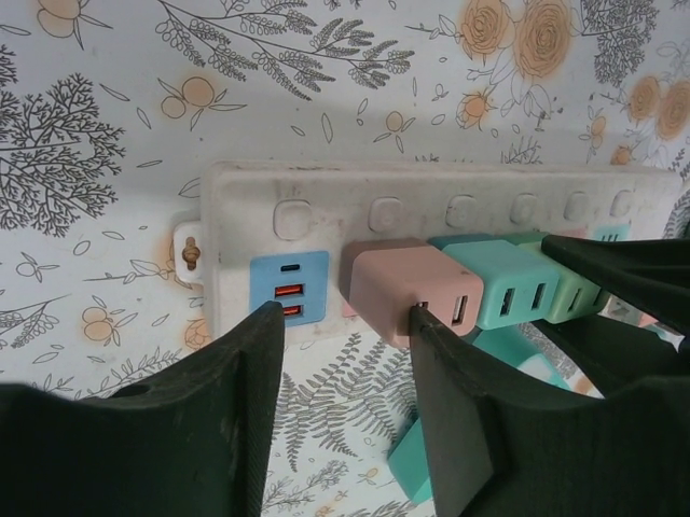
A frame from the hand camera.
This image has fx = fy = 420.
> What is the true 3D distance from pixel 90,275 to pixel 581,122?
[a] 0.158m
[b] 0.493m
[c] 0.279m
[c]
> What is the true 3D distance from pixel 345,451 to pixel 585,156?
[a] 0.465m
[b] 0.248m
[b]
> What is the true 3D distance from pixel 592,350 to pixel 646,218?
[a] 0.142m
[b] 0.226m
[a]
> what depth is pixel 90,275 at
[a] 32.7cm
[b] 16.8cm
[b]
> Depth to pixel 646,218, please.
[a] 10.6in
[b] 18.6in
[a]
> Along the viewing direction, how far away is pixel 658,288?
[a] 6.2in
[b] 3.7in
[a]
